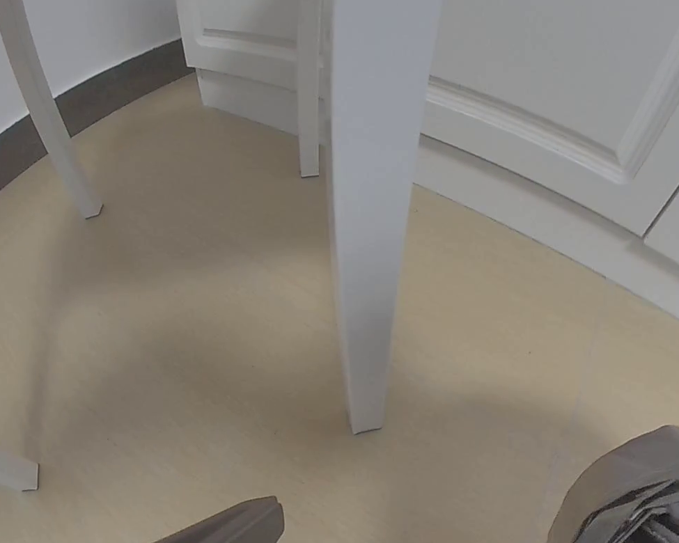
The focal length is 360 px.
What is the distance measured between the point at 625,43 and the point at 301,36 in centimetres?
33.5

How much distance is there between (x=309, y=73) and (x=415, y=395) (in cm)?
38.5

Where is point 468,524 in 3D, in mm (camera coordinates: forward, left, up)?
(228, -93, -200)

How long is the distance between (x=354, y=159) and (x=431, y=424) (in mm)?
258

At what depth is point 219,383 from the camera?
329 millimetres

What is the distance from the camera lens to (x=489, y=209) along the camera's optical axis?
46.1cm

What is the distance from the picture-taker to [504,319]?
358mm

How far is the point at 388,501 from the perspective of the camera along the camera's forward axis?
24.9 centimetres

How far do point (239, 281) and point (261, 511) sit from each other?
0.338 m

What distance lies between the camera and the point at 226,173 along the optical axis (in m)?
0.555

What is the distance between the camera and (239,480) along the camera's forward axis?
0.883ft

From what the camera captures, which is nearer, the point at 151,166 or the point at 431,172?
the point at 431,172

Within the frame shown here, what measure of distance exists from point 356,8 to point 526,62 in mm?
335

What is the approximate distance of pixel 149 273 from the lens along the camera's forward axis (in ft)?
1.402

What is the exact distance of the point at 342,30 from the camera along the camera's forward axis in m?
0.079

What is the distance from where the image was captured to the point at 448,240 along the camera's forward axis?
44.3 centimetres

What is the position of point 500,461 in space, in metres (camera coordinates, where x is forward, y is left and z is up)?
(0.259, -0.132, -0.162)

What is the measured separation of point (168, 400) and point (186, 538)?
29.0 centimetres

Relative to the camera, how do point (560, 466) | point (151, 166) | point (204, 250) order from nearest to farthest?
point (560, 466), point (204, 250), point (151, 166)

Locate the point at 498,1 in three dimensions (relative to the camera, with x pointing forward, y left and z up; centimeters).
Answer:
(29.2, -13.5, 27.3)

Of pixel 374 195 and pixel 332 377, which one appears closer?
pixel 374 195

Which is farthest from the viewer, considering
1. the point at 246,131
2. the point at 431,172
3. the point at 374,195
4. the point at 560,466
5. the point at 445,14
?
the point at 246,131

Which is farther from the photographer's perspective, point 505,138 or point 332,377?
point 505,138
